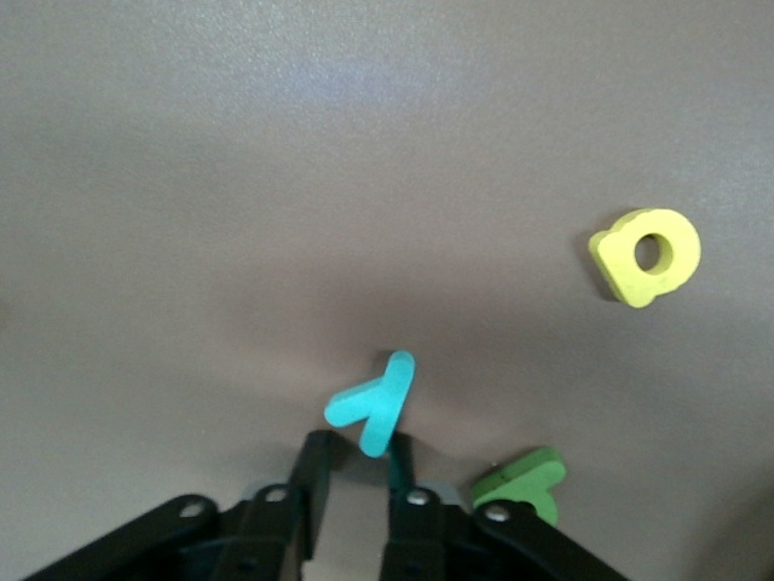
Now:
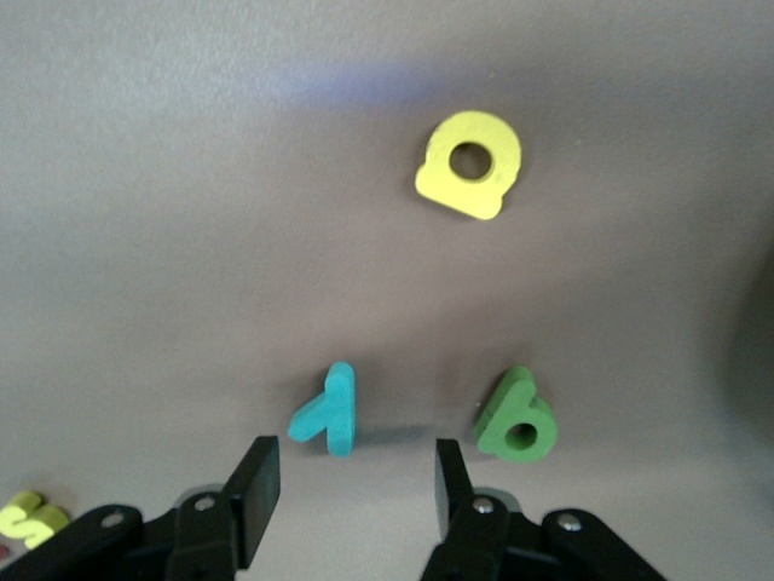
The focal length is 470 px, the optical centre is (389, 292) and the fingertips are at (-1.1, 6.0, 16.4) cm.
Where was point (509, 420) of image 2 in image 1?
[521, 493]
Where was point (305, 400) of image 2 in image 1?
[358, 381]
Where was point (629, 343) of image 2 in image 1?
[653, 482]
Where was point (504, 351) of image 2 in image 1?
[551, 427]
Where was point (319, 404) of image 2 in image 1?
[372, 388]
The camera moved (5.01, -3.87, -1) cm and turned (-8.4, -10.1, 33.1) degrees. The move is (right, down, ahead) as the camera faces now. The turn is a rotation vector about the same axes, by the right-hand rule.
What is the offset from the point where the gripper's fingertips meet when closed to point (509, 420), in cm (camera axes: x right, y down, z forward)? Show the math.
Match in image 1: (521, 493)
Lens distortion: small
Without the rotation = (521, 493) rotated by (8.4, 10.1, -33.1) degrees = (681, 301)
Shift in x = 681 − 509 = 172 px
Pixels from centre = 681 − 389 = 292 px
Depth = (focal length × move right − pixels from centre × move ahead) / shift = (470 × 5.01 − 292 × (-1)) / 172 = (2354.7 − (-292)) / 172 = 2646.7 / 172 = 15.4 cm
Right of the camera = (x − centre x) × depth / focal length = (509 − 389) × 15.4 / 470 = 3.9 cm
Down from the camera = (y − centre y) × depth / focal length = (420 − 292) × 15.4 / 470 = 4.2 cm
Offset = (right, down, depth) − fingertips = (3.9, 4.2, 15.4) − (-1.1, 6.0, 16.4) = (5.0, -1.8, -1.0) cm
Is that point where the fingertips would close? no
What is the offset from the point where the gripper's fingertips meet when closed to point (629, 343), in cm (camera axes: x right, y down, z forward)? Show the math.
Match in image 1: (653, 482)
Lens distortion: small
Without the rotation = (653, 482) rotated by (8.4, 10.1, -33.1) degrees = (815, 214)
Shift in x = 815 − 629 = 186 px
Pixels from centre = 815 − 389 = 426 px
Depth = (focal length × move right − pixels from centre × move ahead) / shift = (470 × 5.01 − 426 × (-1)) / 186 = (2354.7 − (-426)) / 186 = 2780.7 / 186 = 14.9 cm
Right of the camera = (x − centre x) × depth / focal length = (629 − 389) × 14.9 / 470 = 7.6 cm
Down from the camera = (y − centre y) × depth / focal length = (343 − 292) × 14.9 / 470 = 1.6 cm
Offset = (right, down, depth) − fingertips = (7.6, 1.6, 14.9) − (-1.1, 6.0, 16.4) = (8.7, -4.4, -1.5) cm
Is that point where the fingertips would close? no
